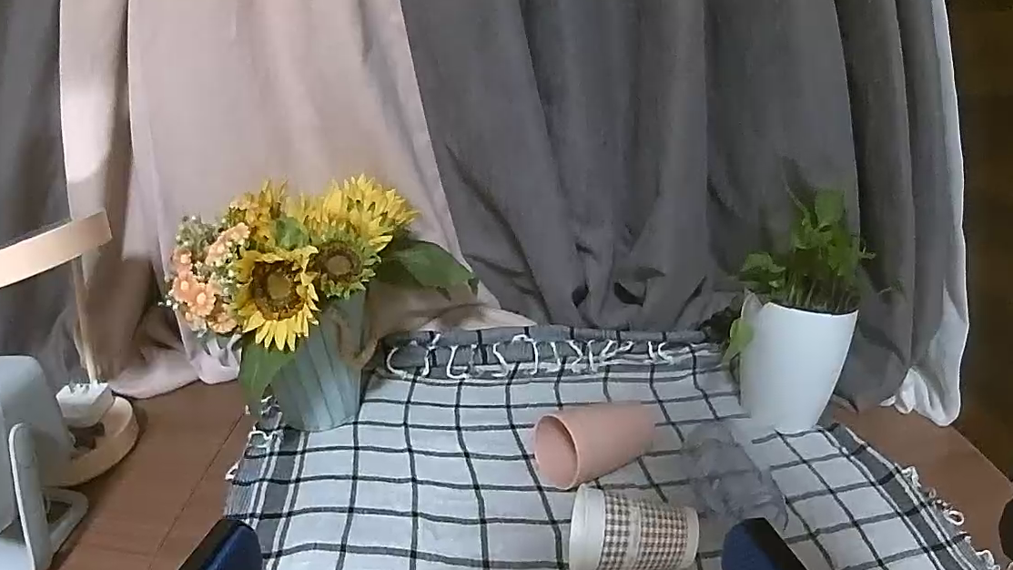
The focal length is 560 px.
object width the pink cup @ (581, 443):
67 millimetres.
depth at the white potted plant @ (788, 340):
538 millimetres.
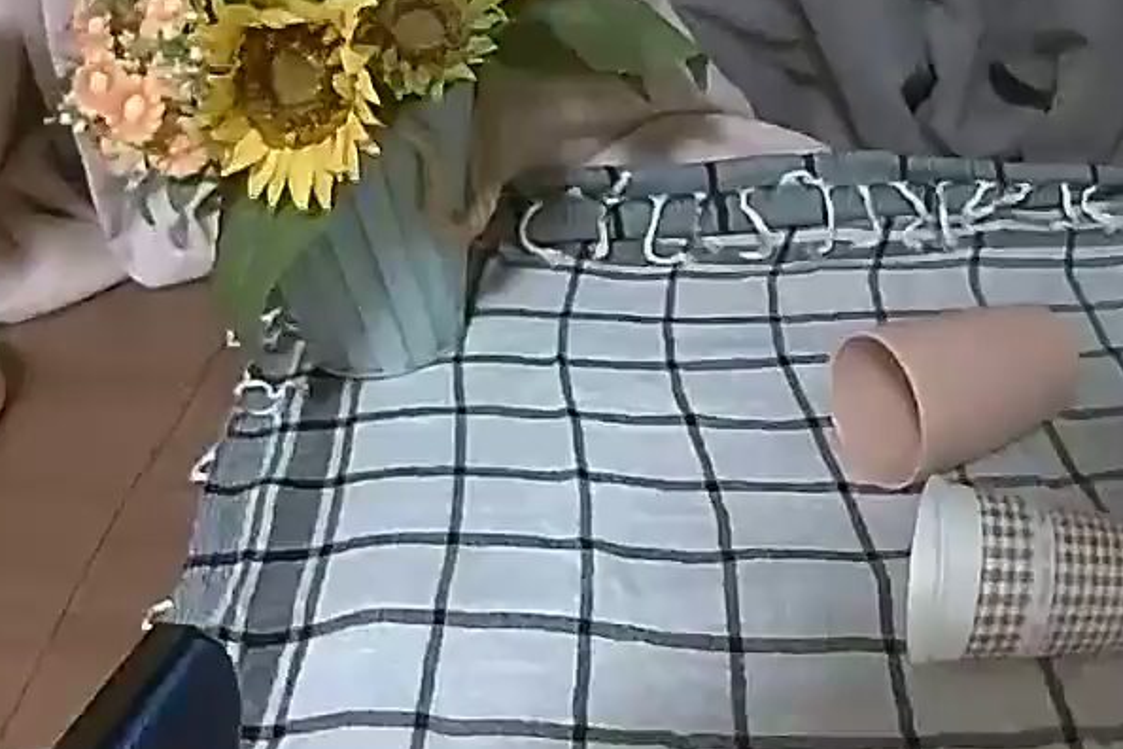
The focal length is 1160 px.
depth at the pink cup @ (946, 390):
498 millimetres.
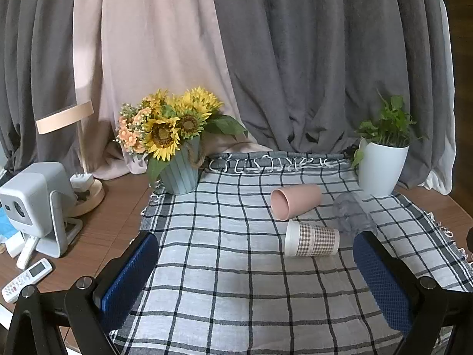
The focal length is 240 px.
depth at the white potted plant @ (381, 154):
529 millimetres.
